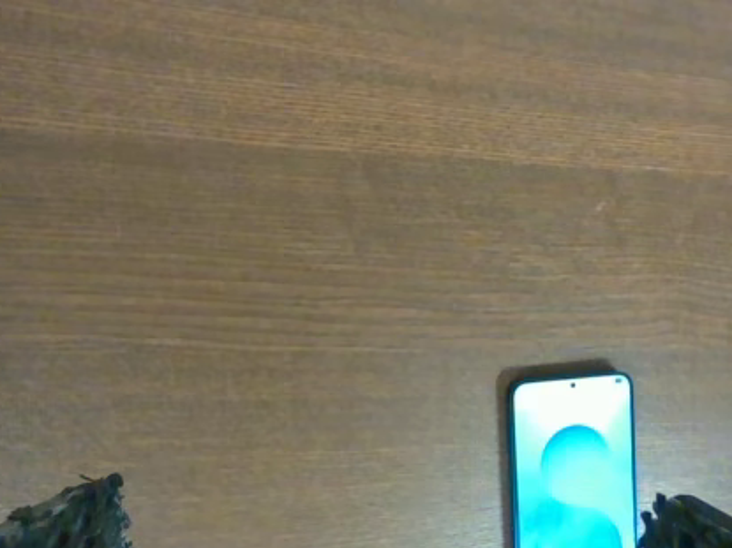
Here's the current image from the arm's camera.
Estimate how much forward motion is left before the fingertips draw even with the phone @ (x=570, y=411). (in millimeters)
Roughly 195 millimeters.

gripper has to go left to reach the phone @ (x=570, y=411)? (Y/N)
N

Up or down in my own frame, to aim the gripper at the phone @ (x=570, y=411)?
Down.

